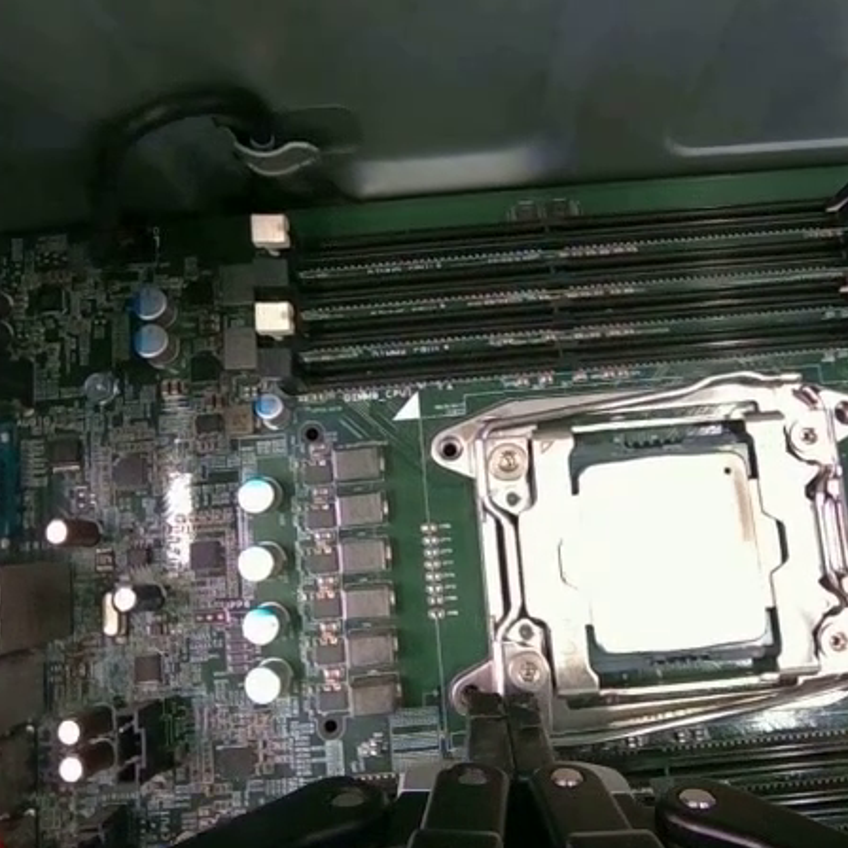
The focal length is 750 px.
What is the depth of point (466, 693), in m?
0.166
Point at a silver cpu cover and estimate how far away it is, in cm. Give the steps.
Position in the image: (667, 529)
Opposite edges: (644, 392), (684, 725)
Apparent size = √((684 − 644)² + (725 − 392)²) = 335 px
Actual size ≈ 7.5 cm
Depth = focal length × actual size / apparent size = 750 × 7.5 / 335 = 16.8 cm
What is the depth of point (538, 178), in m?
0.184
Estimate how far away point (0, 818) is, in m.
0.153
